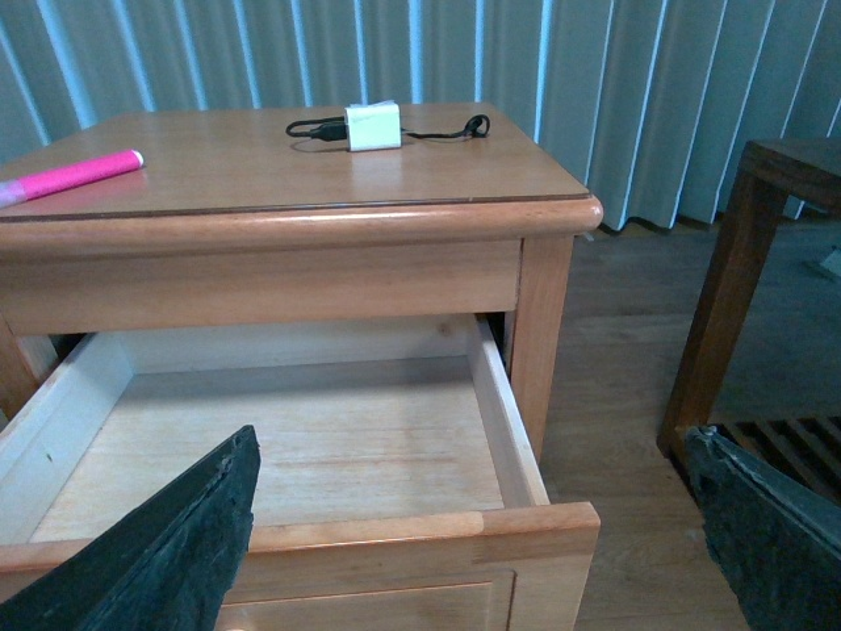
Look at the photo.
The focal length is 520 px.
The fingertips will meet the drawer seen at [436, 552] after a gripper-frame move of 0cm left, 15cm down and 8cm forward.
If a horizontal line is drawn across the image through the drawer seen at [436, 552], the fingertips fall above it.
